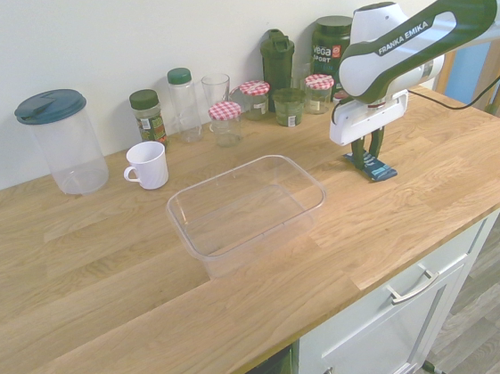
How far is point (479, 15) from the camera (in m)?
0.382
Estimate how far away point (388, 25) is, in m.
0.592
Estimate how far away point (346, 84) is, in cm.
56.6
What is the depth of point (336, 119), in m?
0.689
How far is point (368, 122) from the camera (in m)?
0.722
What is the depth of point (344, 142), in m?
0.710
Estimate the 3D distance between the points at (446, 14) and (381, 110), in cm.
33.2
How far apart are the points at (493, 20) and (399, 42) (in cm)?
10.8
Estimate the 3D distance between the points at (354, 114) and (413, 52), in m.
0.237
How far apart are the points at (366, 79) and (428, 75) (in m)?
0.119
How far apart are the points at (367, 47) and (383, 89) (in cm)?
6.7
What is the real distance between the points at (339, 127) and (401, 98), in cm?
17.1
